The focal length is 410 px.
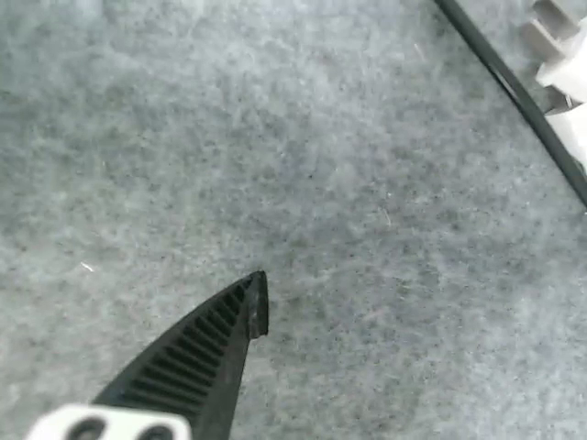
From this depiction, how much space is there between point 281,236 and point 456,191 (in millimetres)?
63

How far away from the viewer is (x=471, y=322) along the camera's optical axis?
0.485 feet

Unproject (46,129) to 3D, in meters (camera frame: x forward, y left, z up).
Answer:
(0.118, 0.073, 0.026)

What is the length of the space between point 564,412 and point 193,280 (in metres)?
0.15

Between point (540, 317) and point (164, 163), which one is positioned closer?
point (164, 163)

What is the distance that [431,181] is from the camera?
0.14 metres

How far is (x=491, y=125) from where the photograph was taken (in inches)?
5.67

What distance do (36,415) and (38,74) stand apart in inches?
3.94

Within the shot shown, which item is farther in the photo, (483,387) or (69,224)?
(483,387)

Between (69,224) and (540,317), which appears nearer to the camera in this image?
(69,224)

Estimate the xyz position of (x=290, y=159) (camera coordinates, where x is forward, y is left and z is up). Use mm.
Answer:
(132, 4, 19)

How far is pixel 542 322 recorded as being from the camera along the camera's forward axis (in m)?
0.15

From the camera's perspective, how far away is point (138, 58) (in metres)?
0.12

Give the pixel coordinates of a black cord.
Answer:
(515, 91)

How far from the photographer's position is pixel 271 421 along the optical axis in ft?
0.45

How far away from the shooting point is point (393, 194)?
0.14 meters

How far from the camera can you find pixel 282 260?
0.438 feet
